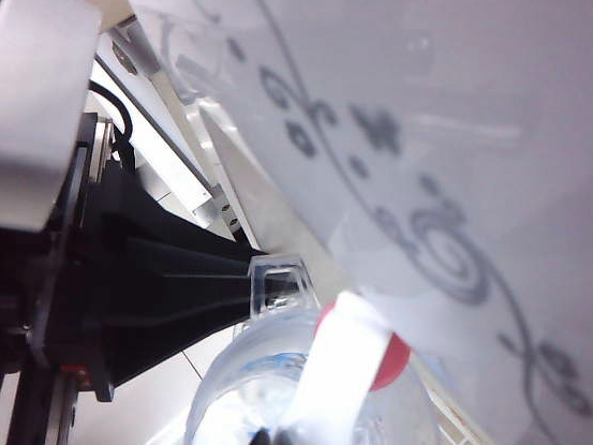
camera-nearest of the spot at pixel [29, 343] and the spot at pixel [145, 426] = the spot at pixel [29, 343]
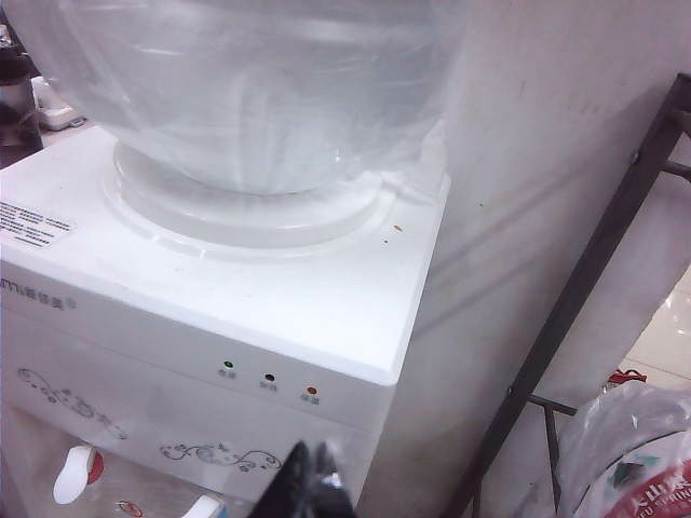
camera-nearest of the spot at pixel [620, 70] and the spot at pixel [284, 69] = the spot at pixel [284, 69]
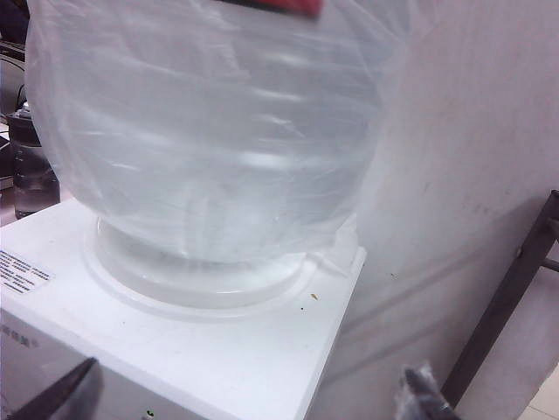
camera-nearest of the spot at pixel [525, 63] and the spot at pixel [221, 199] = the spot at pixel [221, 199]
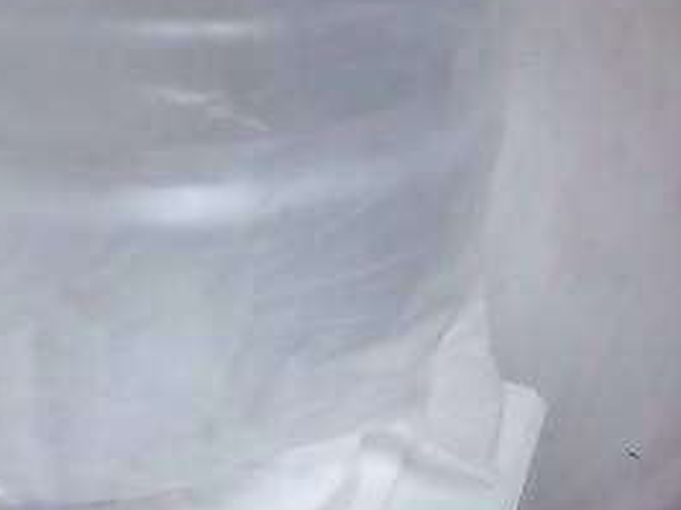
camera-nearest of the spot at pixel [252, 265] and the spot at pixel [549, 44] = the spot at pixel [252, 265]
